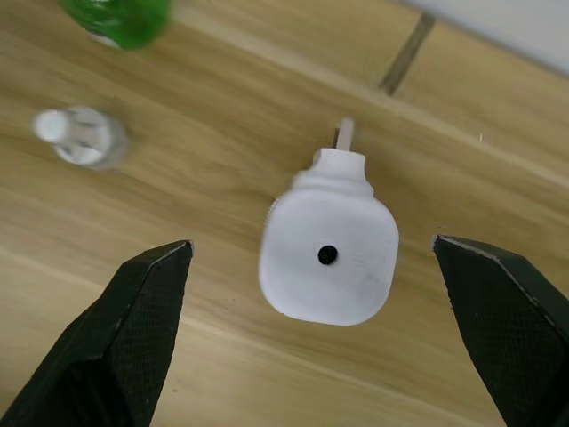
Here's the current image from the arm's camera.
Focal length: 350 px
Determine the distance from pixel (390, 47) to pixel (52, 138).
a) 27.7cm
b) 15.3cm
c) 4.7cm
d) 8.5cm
b
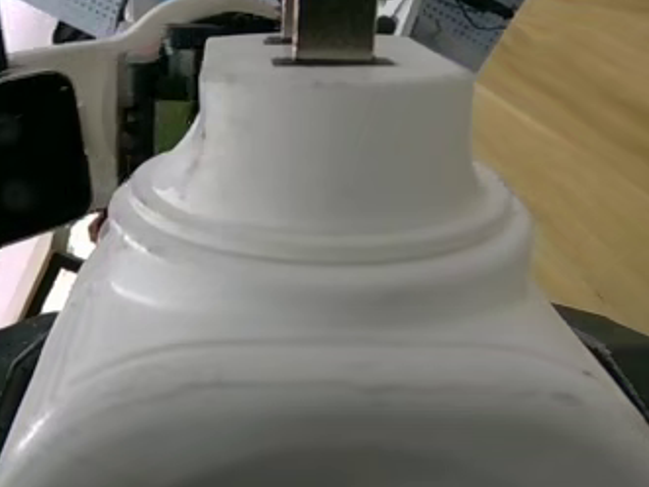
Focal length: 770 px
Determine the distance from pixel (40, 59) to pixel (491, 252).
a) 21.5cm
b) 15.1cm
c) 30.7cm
b
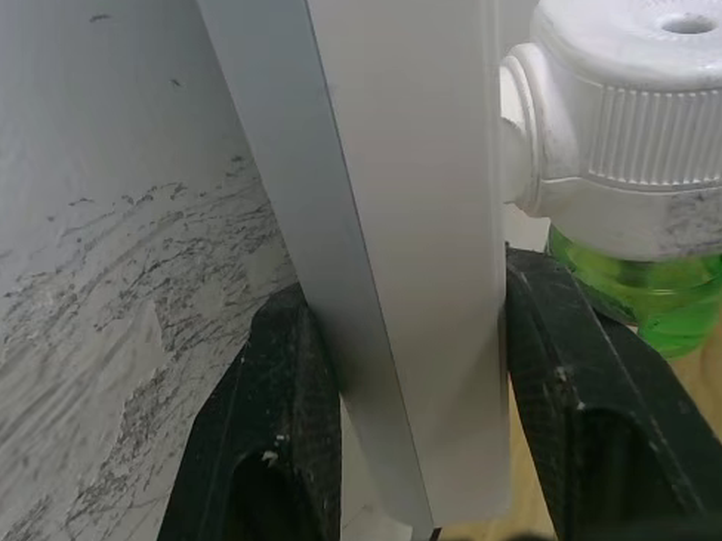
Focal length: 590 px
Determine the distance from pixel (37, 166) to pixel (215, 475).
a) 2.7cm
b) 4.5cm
b
